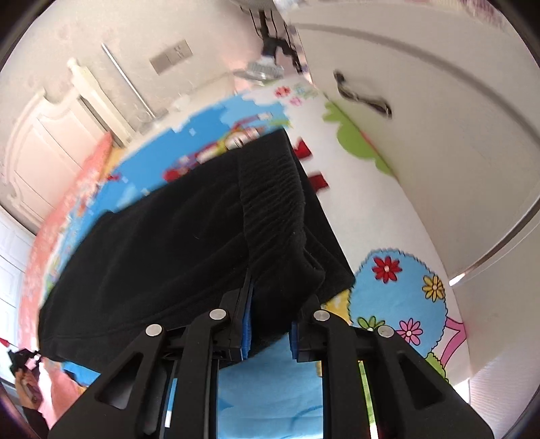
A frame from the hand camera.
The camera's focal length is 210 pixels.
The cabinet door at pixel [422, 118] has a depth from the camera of 11.0 cm.
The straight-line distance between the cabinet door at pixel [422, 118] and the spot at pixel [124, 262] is 33.3 cm.
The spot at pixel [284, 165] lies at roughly 16.7 cm from the camera.
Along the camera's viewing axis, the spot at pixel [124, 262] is 20.7 cm out.
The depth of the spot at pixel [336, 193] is 20.0 cm.
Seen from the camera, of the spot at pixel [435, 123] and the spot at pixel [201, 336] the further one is the spot at pixel [435, 123].
